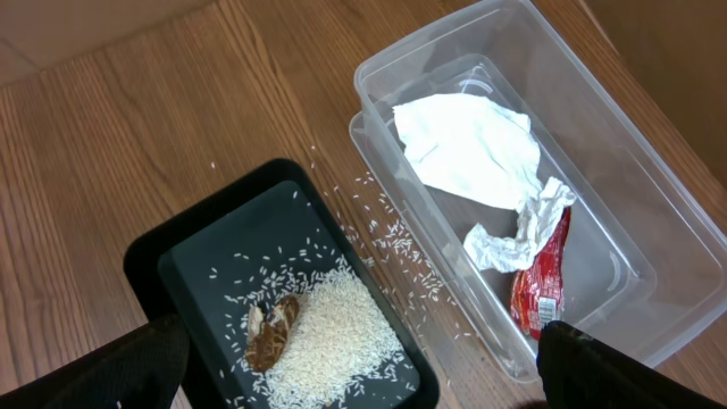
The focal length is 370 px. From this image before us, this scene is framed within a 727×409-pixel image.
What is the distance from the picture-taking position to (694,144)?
1.392ft

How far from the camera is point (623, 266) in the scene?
38.8 cm

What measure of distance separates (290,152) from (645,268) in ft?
1.296

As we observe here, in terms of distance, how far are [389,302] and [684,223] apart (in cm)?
27.0

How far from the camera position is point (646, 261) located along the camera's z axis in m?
0.378

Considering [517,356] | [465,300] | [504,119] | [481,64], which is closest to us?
[517,356]

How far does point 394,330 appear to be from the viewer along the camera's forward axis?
361 millimetres

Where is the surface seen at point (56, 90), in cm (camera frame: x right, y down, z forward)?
(-35.4, -13.3, 41.8)

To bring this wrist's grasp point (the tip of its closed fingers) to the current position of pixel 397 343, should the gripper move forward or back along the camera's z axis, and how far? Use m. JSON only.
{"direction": "forward", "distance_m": 0.263}

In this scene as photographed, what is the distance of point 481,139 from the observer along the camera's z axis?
15.52 inches

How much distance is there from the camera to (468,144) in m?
0.392

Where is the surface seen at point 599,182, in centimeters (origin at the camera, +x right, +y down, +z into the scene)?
(25.0, -2.5, 39.1)

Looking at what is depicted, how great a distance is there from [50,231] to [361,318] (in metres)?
0.335

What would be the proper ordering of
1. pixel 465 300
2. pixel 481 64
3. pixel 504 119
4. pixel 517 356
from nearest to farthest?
pixel 517 356 < pixel 465 300 < pixel 504 119 < pixel 481 64

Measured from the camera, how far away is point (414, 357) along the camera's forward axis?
1.165 feet

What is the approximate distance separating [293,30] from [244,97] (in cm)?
10.6

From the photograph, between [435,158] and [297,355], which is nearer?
[297,355]

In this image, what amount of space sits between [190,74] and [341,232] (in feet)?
0.856

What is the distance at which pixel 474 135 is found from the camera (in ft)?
1.297

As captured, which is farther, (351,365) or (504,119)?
(504,119)

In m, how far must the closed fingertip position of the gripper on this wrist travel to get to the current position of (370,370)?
0.285

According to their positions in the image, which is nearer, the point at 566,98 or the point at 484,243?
the point at 484,243

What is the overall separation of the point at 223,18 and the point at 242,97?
11.3 centimetres

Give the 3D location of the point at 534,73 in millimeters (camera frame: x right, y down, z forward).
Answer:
(178, -140, 386)

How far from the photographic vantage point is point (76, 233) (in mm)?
380

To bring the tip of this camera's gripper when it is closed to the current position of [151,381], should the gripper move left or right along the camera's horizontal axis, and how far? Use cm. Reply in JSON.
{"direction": "left", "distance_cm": 4.6}

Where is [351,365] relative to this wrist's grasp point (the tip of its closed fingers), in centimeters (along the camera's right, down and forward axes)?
(-1.2, 11.9, 25.7)
